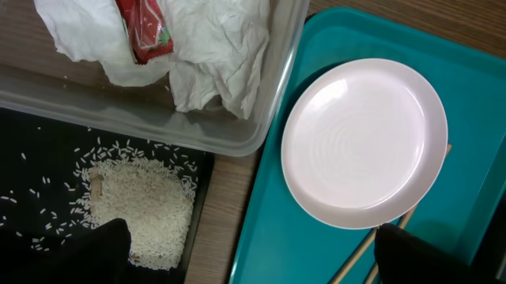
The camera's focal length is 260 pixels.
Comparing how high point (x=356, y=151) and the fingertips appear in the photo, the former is higher.
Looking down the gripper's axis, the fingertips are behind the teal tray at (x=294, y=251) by 15.2 centimetres.
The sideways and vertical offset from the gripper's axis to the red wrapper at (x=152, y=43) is 8.7 centimetres left and 5.2 centimetres up.
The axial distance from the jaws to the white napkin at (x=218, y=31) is 17.6 centimetres.
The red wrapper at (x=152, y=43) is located 19.2 centimetres from the end effector's fingertips.
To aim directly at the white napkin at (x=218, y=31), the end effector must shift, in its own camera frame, up.
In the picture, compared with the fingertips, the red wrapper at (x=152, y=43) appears higher.
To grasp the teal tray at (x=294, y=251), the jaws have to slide right.
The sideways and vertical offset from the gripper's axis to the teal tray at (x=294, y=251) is 5.0 centimetres right and 18.5 centimetres down.
